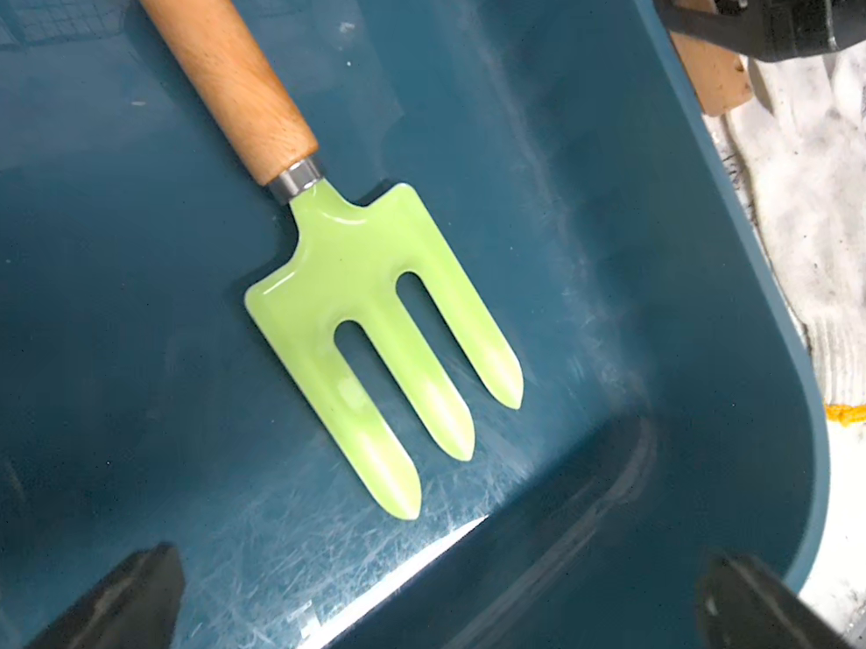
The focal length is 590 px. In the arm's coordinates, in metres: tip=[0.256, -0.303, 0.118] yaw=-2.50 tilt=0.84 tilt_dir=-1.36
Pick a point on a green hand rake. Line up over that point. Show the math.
Green hand rake: at (315, 215)
Spot straight below the gripper: (299, 502)
Offset right in the picture ≈ -0.002 m
Offset up in the picture ≈ 0.085 m
Picture right, in the arm's axes = (cos(yaw), sin(yaw)) = (cos(-2.50), sin(-2.50)) = (-0.801, -0.598)
Picture up, in the arm's axes = (-sin(yaw), cos(yaw)) = (0.598, -0.801)
Move = offset right × picture right + offset up × picture up = -0.002 × (-0.801, -0.598) + 0.085 × (0.598, -0.801) = (0.052, -0.067) m
Goal = tip + move = (0.256, -0.303) + (0.052, -0.067) = (0.308, -0.370) m
Length of the move = √(0.052² + (-0.067)²) = 0.085 m
Lined up before moving (within 0.02 m)? 0.085 ≥ 0.02, so no
